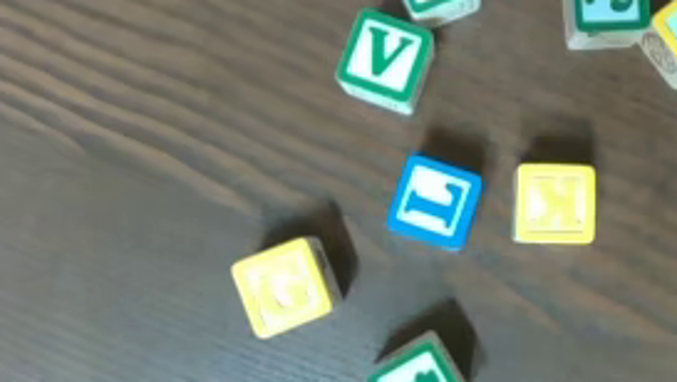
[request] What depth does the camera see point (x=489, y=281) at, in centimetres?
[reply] The distance from the camera to point (x=489, y=281) is 33.3 centimeters.
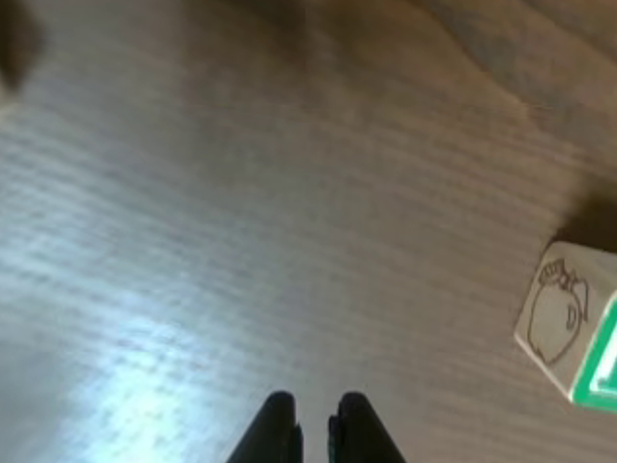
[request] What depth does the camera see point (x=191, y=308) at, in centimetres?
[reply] The distance from the camera to point (x=191, y=308) is 15.9 centimeters.
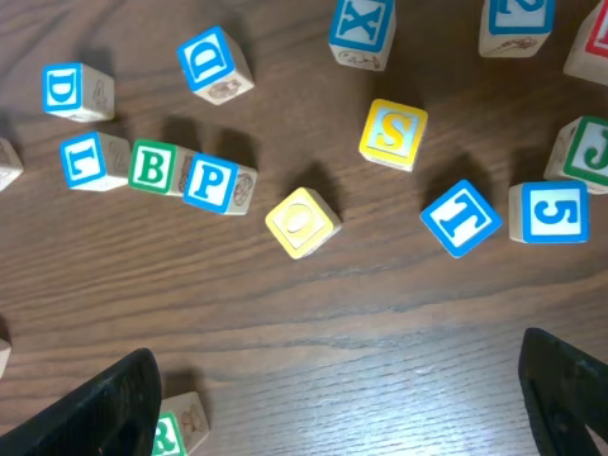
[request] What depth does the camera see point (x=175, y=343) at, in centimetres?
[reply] The distance from the camera to point (x=175, y=343) is 28.6 centimeters.
